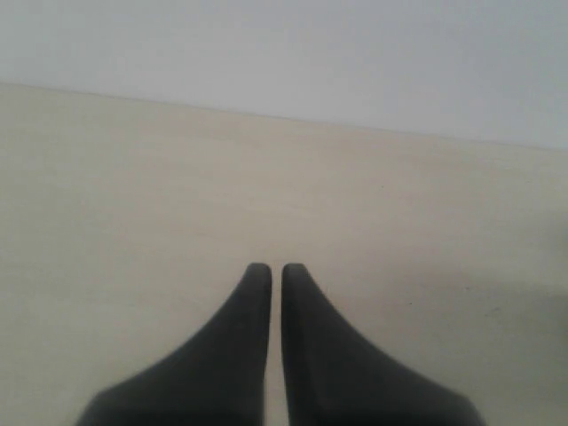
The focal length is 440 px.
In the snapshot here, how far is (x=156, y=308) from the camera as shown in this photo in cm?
35.3

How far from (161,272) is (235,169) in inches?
7.82

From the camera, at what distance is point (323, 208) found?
495 millimetres

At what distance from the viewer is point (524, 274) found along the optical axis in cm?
43.4

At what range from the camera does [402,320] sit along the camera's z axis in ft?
1.204

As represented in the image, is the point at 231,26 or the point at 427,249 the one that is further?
the point at 231,26

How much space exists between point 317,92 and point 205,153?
218mm

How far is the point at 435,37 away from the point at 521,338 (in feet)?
1.404

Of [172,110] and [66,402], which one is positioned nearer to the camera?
[66,402]

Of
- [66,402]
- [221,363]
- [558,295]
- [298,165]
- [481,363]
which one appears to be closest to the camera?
[221,363]

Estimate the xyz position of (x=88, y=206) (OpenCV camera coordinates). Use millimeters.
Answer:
(-202, 14, 458)

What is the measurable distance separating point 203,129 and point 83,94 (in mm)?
222

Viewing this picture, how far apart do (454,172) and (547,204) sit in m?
0.115

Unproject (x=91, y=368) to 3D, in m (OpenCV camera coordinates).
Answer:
(-0.131, 0.121, 0.304)

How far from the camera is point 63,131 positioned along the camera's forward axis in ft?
1.939

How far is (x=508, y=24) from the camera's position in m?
0.605

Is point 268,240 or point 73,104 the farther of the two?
point 73,104

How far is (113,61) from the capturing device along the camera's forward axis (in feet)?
2.242

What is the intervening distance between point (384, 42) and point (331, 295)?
1.343 ft

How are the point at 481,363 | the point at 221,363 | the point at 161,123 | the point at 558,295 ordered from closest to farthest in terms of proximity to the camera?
the point at 221,363 < the point at 481,363 < the point at 558,295 < the point at 161,123

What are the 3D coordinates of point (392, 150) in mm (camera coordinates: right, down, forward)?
(163, -63, 643)

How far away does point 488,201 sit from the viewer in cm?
54.7

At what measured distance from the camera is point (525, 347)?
357 mm
